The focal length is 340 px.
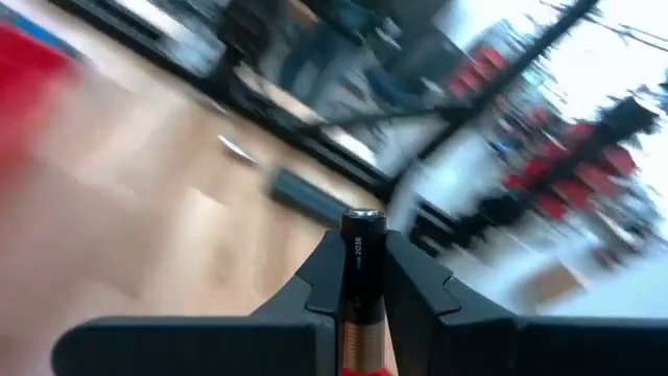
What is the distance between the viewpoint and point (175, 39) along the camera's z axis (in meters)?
0.54

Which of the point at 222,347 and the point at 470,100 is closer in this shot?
the point at 222,347

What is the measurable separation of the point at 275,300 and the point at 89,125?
0.40 metres

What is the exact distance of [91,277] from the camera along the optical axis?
263 millimetres

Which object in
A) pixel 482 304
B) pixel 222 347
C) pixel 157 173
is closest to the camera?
pixel 222 347

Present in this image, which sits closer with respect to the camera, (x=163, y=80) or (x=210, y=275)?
(x=210, y=275)

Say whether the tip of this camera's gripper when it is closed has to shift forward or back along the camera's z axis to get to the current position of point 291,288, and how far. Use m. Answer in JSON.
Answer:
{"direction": "back", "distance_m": 0.042}

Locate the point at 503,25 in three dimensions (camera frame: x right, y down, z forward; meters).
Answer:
(1.411, -1.391, 2.822)

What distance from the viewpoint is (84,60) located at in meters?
0.41

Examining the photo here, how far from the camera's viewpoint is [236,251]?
369mm

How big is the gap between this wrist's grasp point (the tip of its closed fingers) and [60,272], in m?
0.27

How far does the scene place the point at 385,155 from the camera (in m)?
0.70

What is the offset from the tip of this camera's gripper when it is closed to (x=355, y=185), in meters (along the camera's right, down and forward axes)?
(0.026, -0.029, 0.527)

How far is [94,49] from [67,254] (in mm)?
307

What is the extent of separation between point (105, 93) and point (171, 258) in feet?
0.76

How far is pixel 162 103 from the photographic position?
449 mm

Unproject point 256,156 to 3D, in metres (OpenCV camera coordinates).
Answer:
(-0.119, -0.052, 0.506)

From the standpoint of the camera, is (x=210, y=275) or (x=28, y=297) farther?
(x=210, y=275)

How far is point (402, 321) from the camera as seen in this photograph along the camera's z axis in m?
0.07

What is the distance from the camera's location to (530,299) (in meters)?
2.73

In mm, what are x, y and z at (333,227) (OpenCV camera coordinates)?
(-4, 53, 495)

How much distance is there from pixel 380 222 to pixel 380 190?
563 millimetres

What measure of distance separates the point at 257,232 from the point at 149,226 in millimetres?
119

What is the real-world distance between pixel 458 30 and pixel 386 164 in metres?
2.79

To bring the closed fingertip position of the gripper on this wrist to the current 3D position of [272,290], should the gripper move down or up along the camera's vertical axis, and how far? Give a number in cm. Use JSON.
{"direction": "down", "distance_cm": 8.9}

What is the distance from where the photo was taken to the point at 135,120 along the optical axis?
1.316 ft

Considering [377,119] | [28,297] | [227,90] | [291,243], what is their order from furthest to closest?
[377,119]
[227,90]
[291,243]
[28,297]
